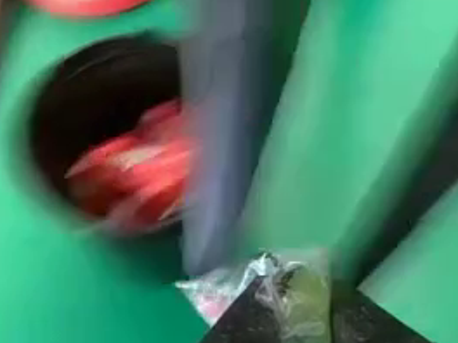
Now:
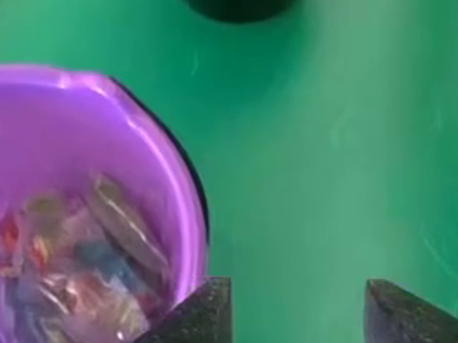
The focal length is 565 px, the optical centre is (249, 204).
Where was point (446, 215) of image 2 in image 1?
out of view
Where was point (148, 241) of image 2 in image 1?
out of view
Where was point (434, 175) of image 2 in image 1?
out of view
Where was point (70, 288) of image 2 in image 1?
out of view
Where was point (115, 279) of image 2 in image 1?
out of view
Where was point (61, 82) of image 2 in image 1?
out of view
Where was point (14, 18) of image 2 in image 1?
out of view
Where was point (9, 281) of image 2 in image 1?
out of view
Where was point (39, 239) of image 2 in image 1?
out of view
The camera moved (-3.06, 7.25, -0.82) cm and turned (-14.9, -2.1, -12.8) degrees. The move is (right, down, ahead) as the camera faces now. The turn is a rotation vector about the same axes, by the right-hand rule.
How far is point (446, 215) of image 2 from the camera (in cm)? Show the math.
In image 1: out of view, so can't triangulate
Estimated depth ≈ 37.7 cm
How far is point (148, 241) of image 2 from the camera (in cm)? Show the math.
In image 1: out of view, so can't triangulate
Estimated depth ≈ 30.0 cm
